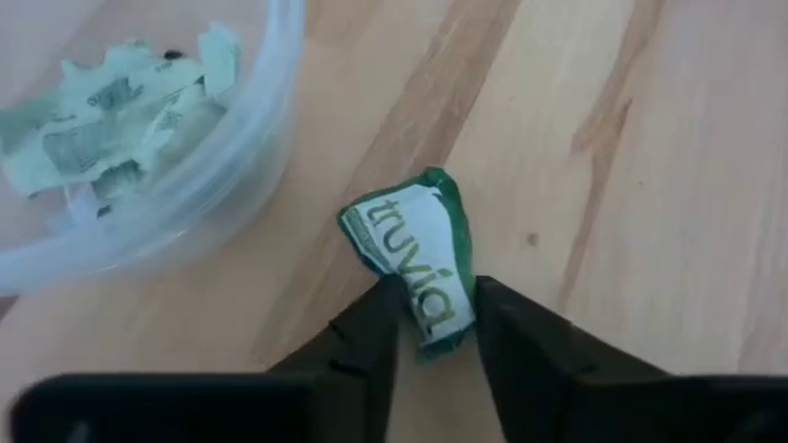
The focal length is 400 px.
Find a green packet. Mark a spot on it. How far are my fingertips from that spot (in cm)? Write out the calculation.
Where the fingertips would meet: at (435, 291), depth ≈ 10.9 cm
Green packet: at (403, 223), depth ≈ 9.0 cm
Ahead = object depth - fingertip depth = 9.0 - 10.9 = -1.9 cm
Right of the fingertips ≈ -0.9 cm
Down from the fingertips ≈ -1.9 cm
Distance = √(ahead² + right² + down²) = √((-1.9)² + (-0.9)² + (-1.9)²) = 2.8 cm
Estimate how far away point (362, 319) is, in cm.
7.7
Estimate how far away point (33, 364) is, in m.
0.09
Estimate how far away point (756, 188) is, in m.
0.11
